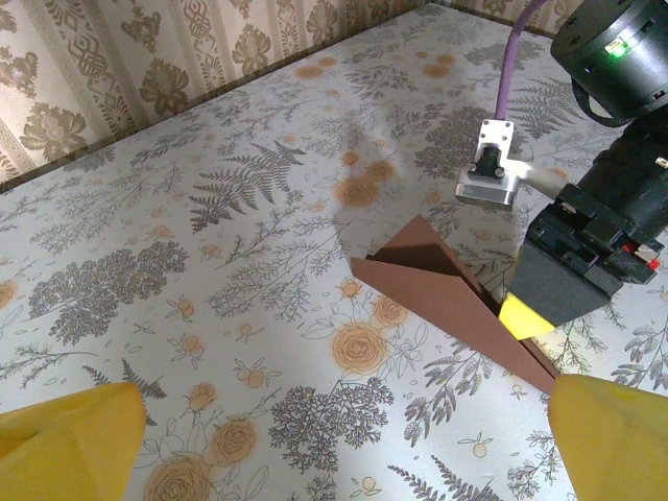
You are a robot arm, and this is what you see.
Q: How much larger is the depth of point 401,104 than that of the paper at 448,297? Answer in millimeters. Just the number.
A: 237
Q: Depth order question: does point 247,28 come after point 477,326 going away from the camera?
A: yep
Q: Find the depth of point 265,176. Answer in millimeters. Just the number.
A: 436
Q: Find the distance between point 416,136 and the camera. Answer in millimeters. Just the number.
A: 478
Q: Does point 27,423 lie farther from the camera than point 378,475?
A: nope
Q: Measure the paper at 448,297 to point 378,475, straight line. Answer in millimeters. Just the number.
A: 124
